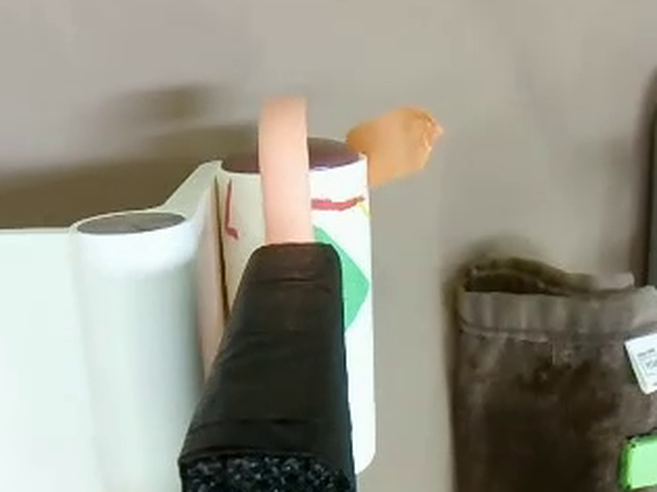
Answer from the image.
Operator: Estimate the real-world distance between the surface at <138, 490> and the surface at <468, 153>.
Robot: Looks like 0.225 metres.
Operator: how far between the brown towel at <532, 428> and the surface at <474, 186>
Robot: 0.113 metres or so.
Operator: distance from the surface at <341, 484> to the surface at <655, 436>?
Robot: Best guess: 0.272 metres.
